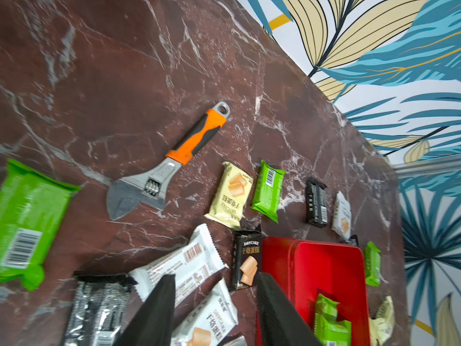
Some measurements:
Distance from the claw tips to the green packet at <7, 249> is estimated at 0.16 meters.
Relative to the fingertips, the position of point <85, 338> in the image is lower.
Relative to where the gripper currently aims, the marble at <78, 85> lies 0.14 meters left and 0.07 meters up.
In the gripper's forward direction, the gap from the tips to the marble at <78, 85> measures 0.15 meters.
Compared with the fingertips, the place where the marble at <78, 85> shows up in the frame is higher.
